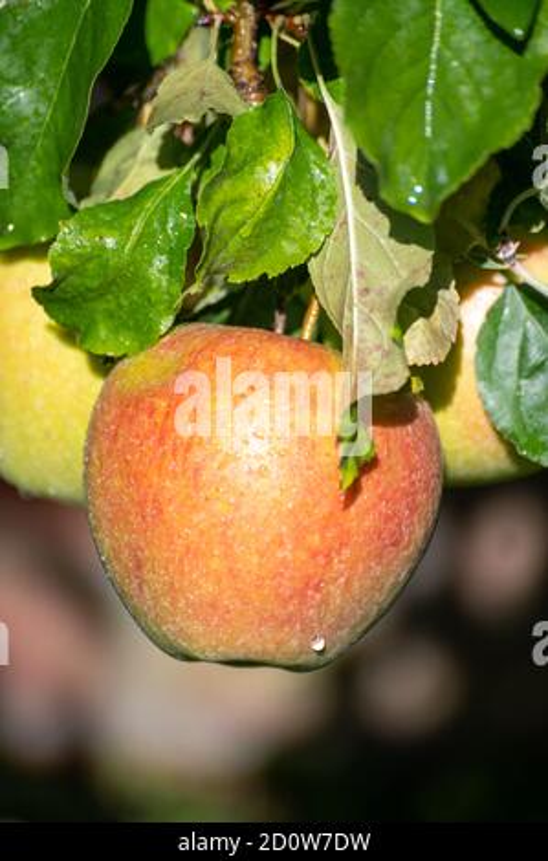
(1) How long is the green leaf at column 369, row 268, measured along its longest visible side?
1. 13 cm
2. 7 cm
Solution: 2.
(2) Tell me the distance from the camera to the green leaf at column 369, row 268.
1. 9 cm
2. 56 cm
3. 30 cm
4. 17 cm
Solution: 2.
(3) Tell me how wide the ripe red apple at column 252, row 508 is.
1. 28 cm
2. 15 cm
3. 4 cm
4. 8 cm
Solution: 4.
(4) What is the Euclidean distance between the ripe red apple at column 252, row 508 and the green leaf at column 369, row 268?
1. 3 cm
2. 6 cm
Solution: 2.
